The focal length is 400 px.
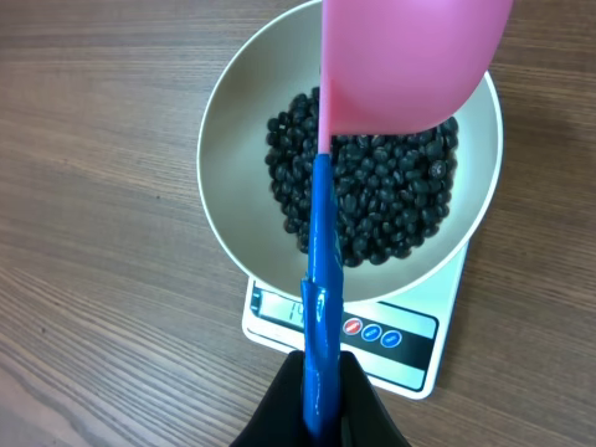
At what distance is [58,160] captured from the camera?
0.44 meters

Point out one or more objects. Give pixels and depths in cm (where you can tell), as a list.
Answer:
- pink scoop (409, 56)
- white bowl (219, 186): 25.2 cm
- scale (409, 345): 27.1 cm

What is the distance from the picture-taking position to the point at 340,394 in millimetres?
70

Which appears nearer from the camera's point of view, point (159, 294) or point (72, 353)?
point (159, 294)

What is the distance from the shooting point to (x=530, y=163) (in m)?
0.26

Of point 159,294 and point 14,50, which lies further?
point 14,50

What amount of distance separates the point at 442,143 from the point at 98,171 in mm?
341

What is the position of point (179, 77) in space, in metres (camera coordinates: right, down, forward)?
(-0.111, -0.137, 0.385)

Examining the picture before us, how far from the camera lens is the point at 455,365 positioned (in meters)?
0.28

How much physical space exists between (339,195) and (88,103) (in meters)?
0.32

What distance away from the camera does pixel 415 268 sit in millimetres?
218

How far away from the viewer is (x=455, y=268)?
0.851ft

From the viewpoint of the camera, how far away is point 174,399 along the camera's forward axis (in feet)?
1.22

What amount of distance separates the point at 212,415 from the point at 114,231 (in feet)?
0.65

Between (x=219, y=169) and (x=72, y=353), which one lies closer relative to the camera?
(x=219, y=169)

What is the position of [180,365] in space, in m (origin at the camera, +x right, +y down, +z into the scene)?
(-0.105, 0.128, 0.370)

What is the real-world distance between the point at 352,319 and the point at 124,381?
0.25 meters

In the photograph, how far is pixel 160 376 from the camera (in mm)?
379
